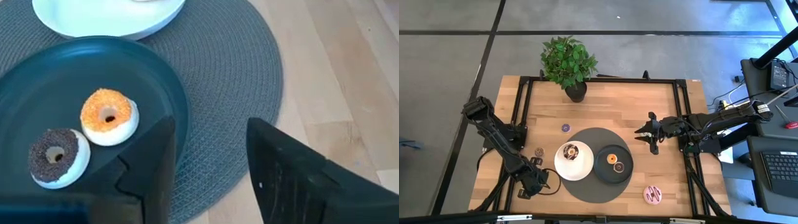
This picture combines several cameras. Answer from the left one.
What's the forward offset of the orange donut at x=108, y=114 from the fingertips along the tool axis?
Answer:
15.4 centimeters
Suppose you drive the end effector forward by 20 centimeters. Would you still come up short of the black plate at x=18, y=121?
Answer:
no
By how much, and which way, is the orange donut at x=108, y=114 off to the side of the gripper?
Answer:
7.6 centimeters left
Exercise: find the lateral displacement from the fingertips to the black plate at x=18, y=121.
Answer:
16.4 centimeters left
